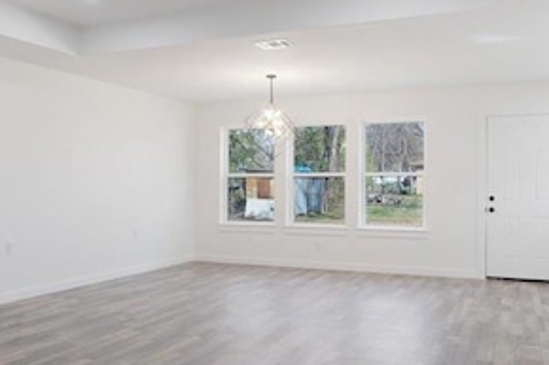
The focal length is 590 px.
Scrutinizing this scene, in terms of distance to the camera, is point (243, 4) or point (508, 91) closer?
point (243, 4)

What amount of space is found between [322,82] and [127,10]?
10.1ft

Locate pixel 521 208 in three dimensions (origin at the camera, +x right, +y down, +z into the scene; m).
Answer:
(3.07, 0.34, 7.70)

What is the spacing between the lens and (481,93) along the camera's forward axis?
793 cm

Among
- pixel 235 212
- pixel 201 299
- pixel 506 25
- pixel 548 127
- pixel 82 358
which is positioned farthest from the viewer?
pixel 235 212

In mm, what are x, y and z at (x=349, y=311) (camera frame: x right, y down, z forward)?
(681, 1213, 5569)

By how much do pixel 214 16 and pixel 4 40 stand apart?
6.20ft

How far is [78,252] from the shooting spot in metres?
6.75

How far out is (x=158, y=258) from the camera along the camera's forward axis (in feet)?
27.4

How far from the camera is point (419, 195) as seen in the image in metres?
8.31

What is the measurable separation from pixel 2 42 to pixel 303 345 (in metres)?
3.72

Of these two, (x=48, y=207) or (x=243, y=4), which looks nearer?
(x=243, y=4)

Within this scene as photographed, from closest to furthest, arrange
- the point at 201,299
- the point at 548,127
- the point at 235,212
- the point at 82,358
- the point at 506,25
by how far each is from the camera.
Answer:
the point at 82,358
the point at 506,25
the point at 201,299
the point at 548,127
the point at 235,212

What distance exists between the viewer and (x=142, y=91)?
7.98 meters

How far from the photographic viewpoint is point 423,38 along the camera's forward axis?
5388mm

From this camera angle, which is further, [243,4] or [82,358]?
[243,4]

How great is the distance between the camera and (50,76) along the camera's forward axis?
20.8 feet

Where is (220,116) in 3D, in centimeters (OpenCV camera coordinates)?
(-88, -104, 921)

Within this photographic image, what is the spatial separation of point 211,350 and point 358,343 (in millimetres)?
1114

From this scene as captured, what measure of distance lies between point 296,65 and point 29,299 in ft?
12.4

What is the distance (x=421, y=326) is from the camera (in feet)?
16.5

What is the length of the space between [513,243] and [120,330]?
5.26m

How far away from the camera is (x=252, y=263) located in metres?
8.90
